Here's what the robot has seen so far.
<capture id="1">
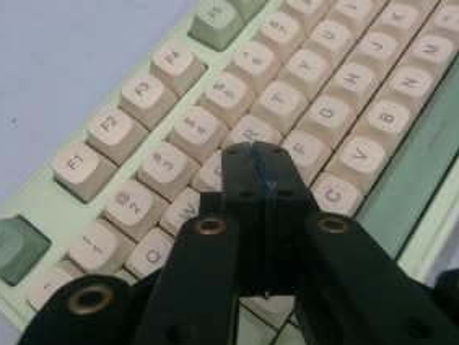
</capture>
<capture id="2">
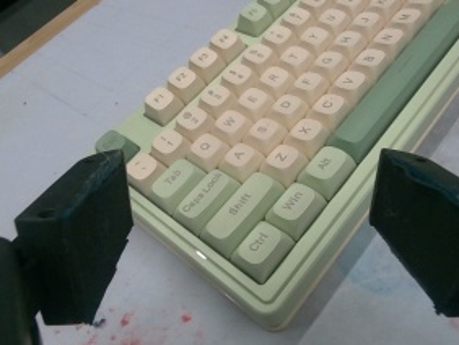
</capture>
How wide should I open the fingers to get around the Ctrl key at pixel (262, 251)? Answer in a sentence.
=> The breadth of the Ctrl key at pixel (262, 251) is about 2.2 cm.
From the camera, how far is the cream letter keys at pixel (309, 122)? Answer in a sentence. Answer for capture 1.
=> The distance between the lens and the cream letter keys at pixel (309, 122) is 13.3 cm.
